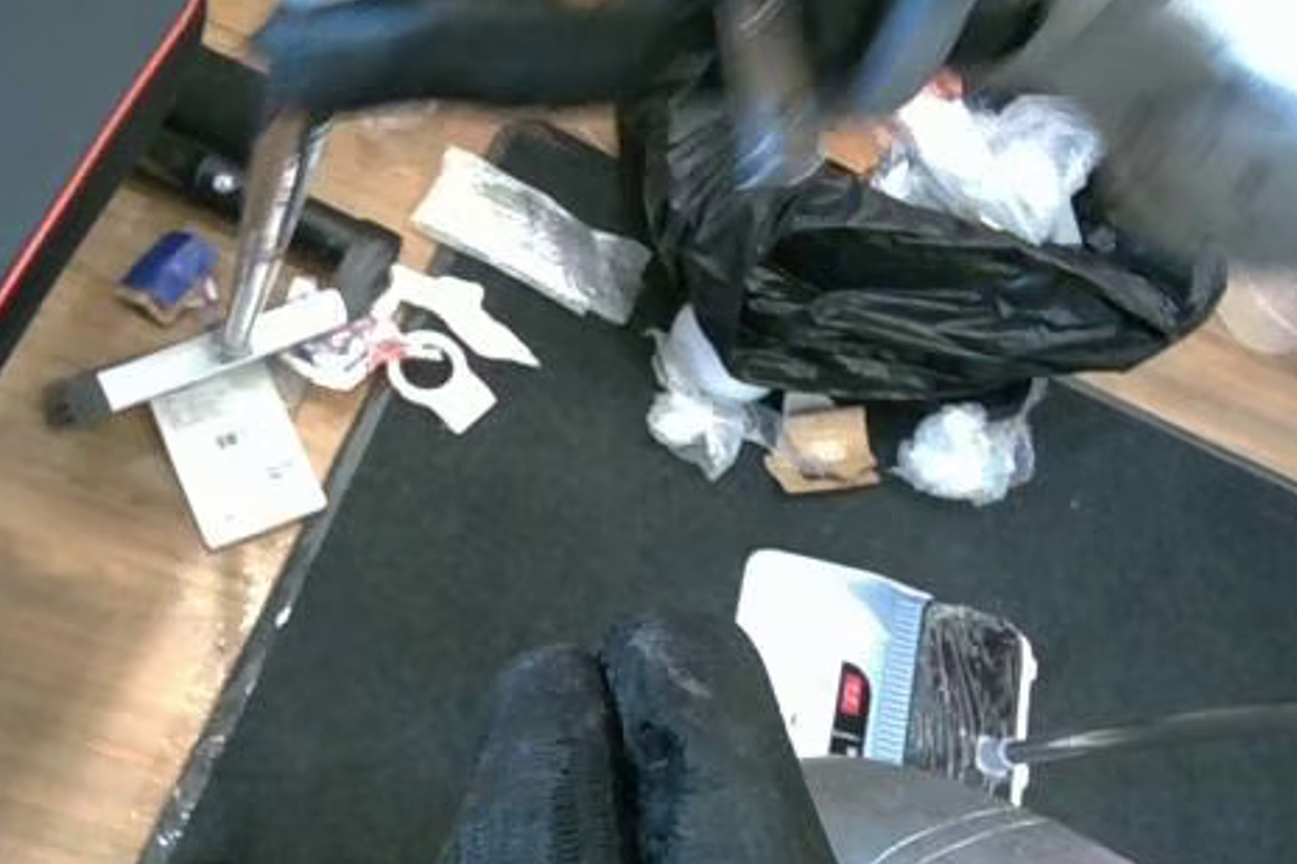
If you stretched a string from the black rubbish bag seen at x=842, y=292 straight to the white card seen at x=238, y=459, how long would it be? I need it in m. 0.488 metres
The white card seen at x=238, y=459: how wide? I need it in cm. 9.1 centimetres
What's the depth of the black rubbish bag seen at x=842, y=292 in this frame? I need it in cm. 90.1 centimetres
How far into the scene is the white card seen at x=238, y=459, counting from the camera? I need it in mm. 854 millimetres
